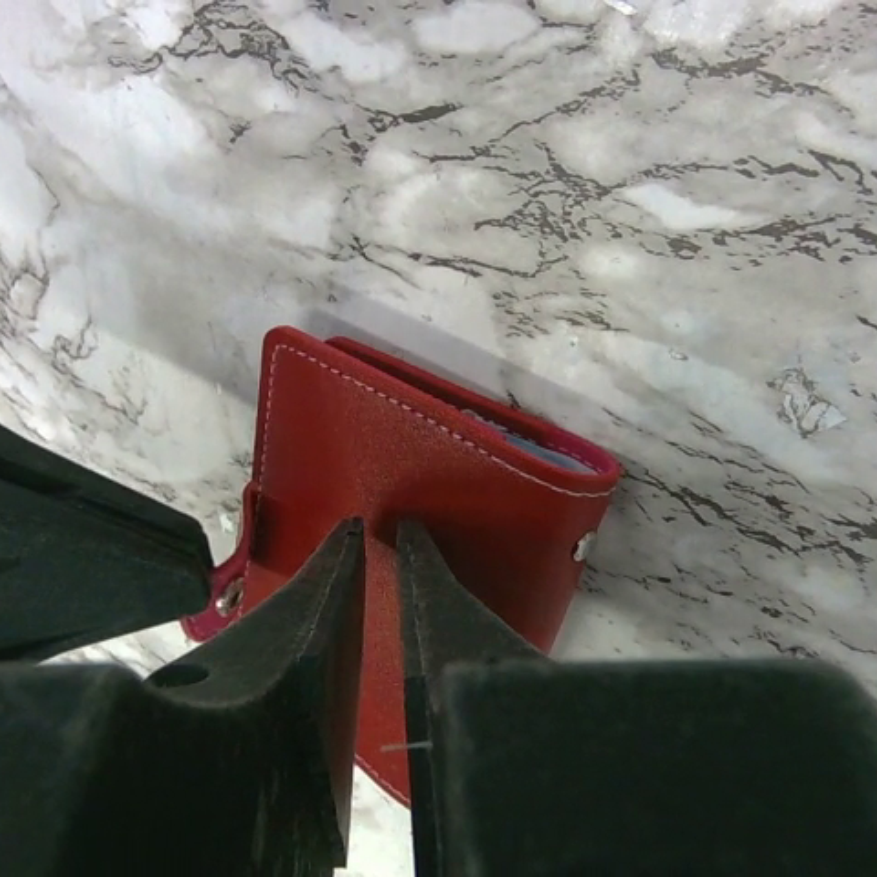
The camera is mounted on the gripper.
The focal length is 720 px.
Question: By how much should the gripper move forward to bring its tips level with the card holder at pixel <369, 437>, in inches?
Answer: 0.6 in

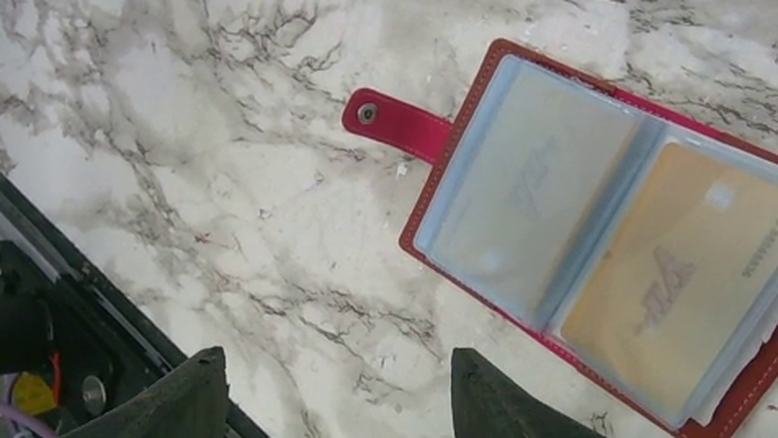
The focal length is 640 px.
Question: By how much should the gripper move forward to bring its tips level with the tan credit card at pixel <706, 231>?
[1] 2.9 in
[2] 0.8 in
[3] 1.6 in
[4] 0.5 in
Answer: 1

